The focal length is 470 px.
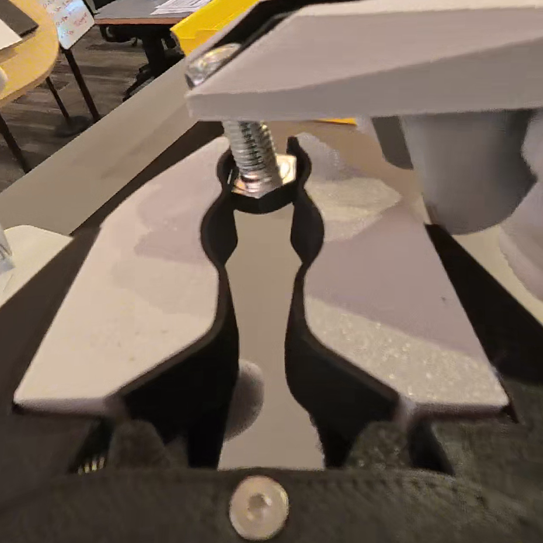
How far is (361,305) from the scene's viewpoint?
7.9 cm

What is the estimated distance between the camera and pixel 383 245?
9.0cm

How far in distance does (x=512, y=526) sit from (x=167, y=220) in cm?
7.0

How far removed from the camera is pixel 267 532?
0.181 feet

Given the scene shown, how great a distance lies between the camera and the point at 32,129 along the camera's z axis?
3.137 m

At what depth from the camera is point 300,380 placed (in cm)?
8.0

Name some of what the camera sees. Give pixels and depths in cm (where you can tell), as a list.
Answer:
- silver bolt [245, 149]: 10.0 cm
- yellow bin [222, 16]
- tilted wooden stand [34, 61]: 28.6 cm

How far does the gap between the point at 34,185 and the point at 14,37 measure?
236 mm

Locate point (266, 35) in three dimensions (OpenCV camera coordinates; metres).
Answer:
(-0.001, -0.044, 0.079)

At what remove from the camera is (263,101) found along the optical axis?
0.262 feet

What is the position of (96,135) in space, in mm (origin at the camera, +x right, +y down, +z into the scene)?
(-213, -170, 542)

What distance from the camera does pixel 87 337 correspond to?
74 mm

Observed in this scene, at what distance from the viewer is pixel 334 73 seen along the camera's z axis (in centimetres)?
7.4
